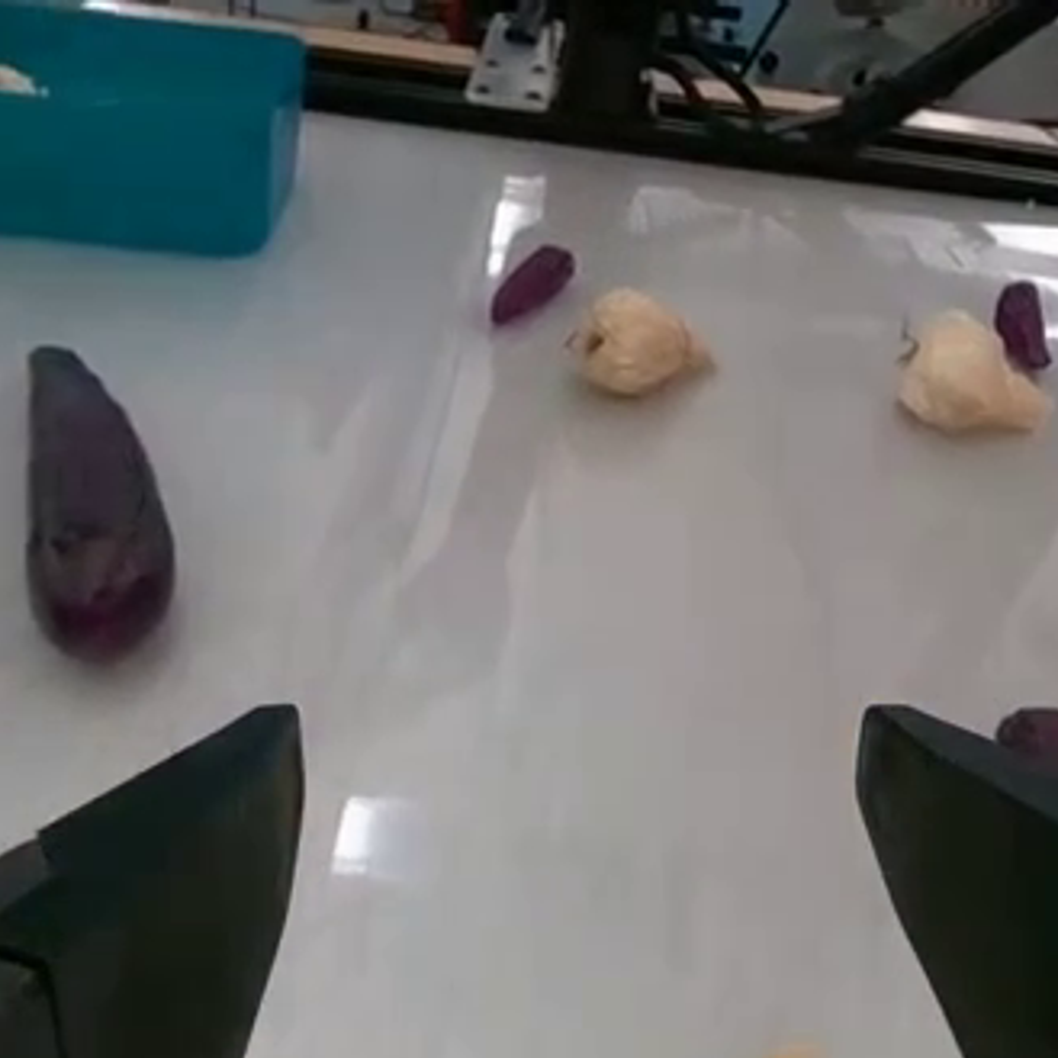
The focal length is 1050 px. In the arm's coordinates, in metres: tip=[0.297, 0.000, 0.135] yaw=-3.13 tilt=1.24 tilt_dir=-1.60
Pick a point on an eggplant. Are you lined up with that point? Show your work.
Eggplant: at (104, 561)
Going straight down, the gripper lands: below the image
Gap right in the image: about -0.105 m
Gap up in the image: about 0.153 m
Image right, in the arm's axes = (cos(yaw), sin(yaw)) = (cos(-3.13), sin(-3.13)) = (-1.000, -0.012)
Image up, in the arm's axes = (-sin(yaw), cos(yaw)) = (0.012, -1.000)
Move = gap right * image right + gap up * image up = -0.105 * (-1.000, -0.012) + 0.153 * (0.012, -1.000) = (0.107, -0.152) m
Goal = tip + move = (0.297, 0.000) + (0.107, -0.152) = (0.404, -0.152) m
Distance to move = sqrt(0.107^2 + (-0.152)^2) = 0.186 m
Lined up (within 0.02 m)? 0.186 >= 0.02, so no
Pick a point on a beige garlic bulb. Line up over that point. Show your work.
Beige garlic bulb: at (641, 352)
Going straight down, the gripper lands: below the image
Gap right in the image: about 0.059 m
Gap up in the image: about 0.300 m
Image right, in the arm's axes = (cos(yaw), sin(yaw)) = (cos(-3.13), sin(-3.13)) = (-1.000, -0.012)
Image up, in the arm's axes = (-sin(yaw), cos(yaw)) = (0.012, -1.000)
Move = gap right * image right + gap up * image up = 0.059 * (-1.000, -0.012) + 0.300 * (0.012, -1.000) = (-0.055, -0.301) m
Goal = tip + move = (0.297, 0.000) + (-0.055, -0.301) = (0.242, -0.301) m
Distance to move = sqrt((-0.055)^2 + (-0.301)^2) = 0.306 m
Lined up already (within 0.02 m)? 0.306 >= 0.02, so no
